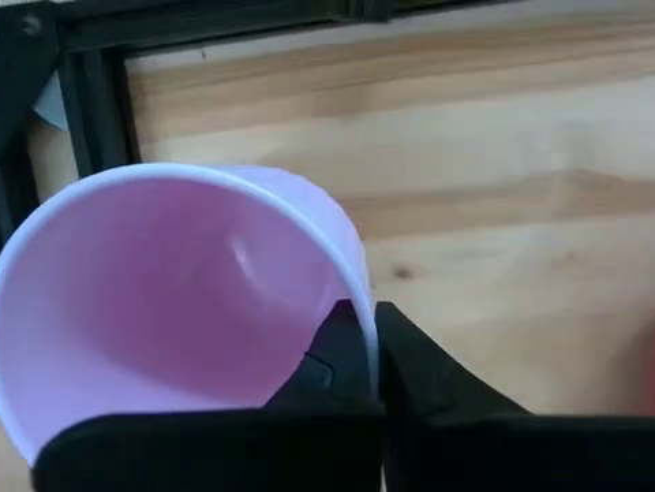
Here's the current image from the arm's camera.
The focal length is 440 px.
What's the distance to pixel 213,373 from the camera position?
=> The estimated depth of pixel 213,373 from the camera is 14.8 centimeters.
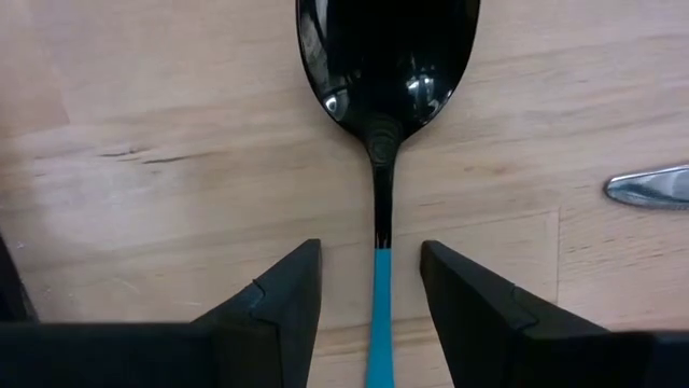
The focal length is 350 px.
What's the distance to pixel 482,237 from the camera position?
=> The estimated depth of pixel 482,237 from the camera is 9.9 centimeters.
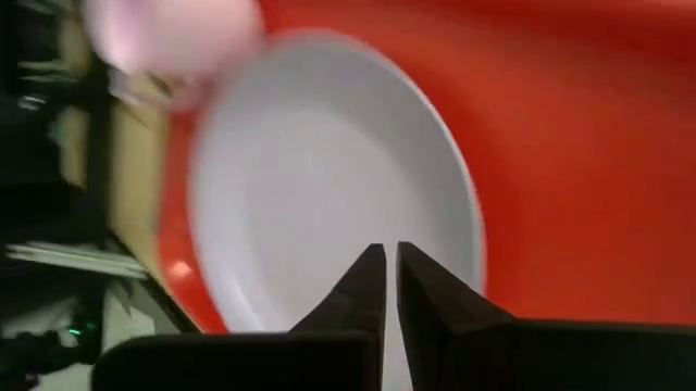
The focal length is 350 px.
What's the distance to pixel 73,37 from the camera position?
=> The estimated depth of pixel 73,37 from the camera is 50.6 centimeters.
